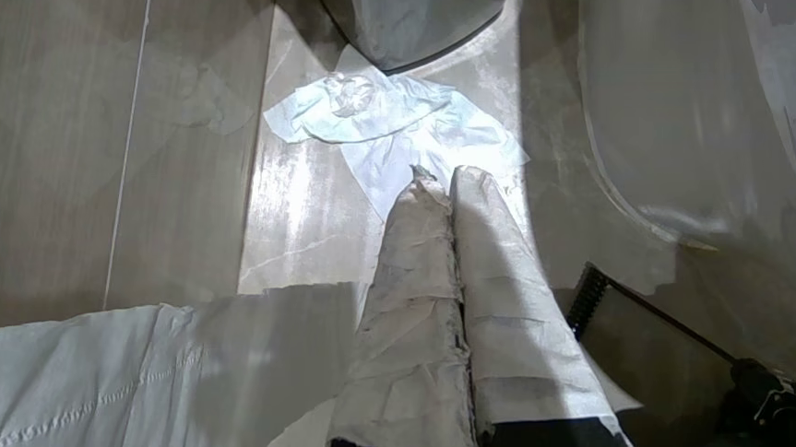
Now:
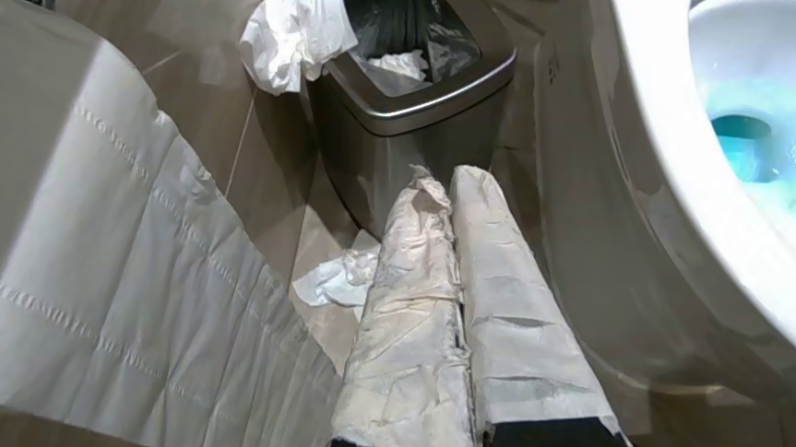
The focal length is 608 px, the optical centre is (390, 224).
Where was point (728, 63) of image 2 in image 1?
out of view
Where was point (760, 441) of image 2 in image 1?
out of view
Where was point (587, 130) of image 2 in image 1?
out of view
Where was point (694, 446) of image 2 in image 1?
[722, 306]
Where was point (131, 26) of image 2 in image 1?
out of view
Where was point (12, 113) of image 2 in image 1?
out of view
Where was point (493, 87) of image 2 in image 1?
out of view
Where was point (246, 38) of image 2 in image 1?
out of view
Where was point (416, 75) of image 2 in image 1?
out of view
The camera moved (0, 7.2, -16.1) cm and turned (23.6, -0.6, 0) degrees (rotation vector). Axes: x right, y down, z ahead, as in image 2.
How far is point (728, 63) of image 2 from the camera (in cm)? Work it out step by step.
In image 1: out of view, so can't triangulate
Depth ~ 55.2 cm
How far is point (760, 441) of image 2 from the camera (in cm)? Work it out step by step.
In image 1: out of view, so can't triangulate
Depth ~ 70.1 cm
